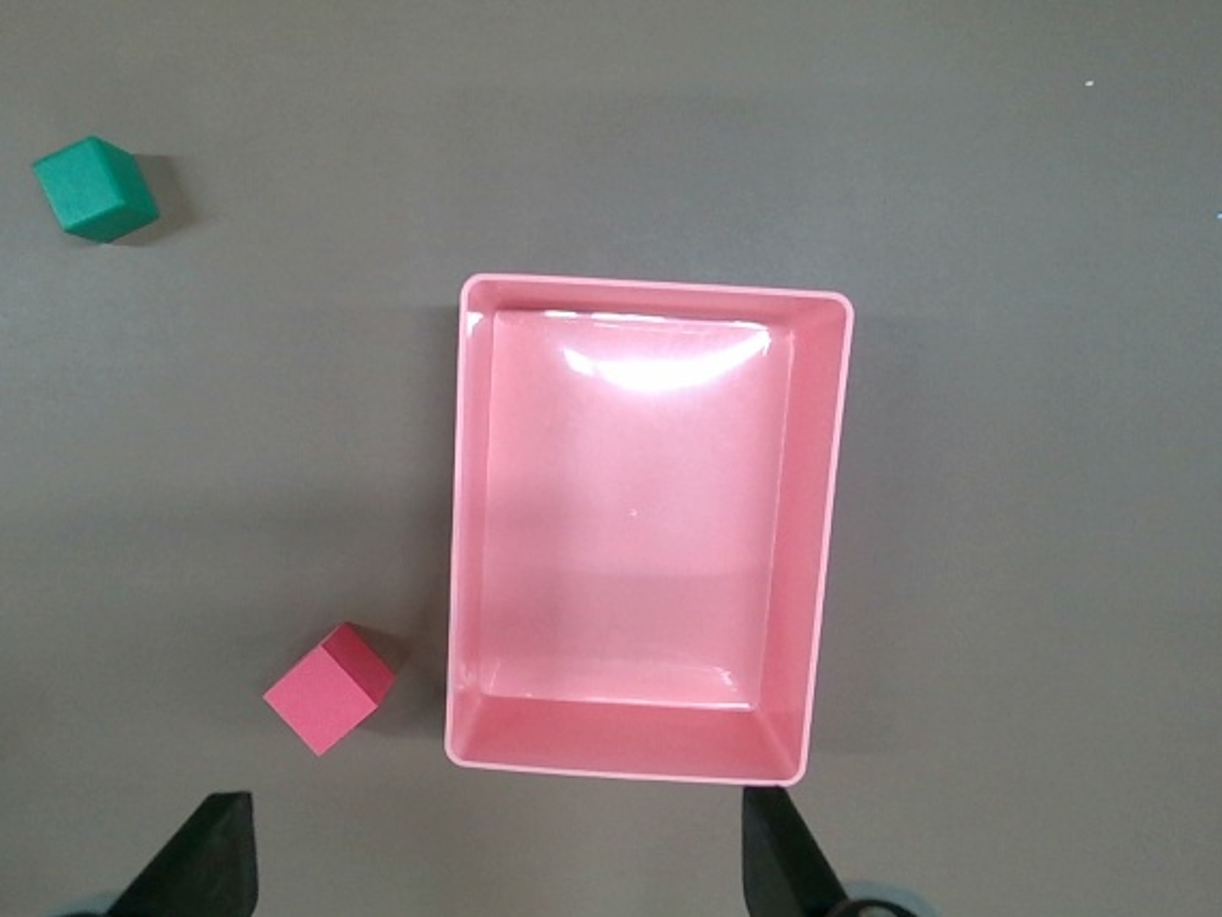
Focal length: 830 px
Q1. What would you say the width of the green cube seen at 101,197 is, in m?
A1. 0.064

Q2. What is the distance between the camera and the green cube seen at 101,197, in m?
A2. 0.551

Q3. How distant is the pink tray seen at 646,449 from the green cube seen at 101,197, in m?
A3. 0.412

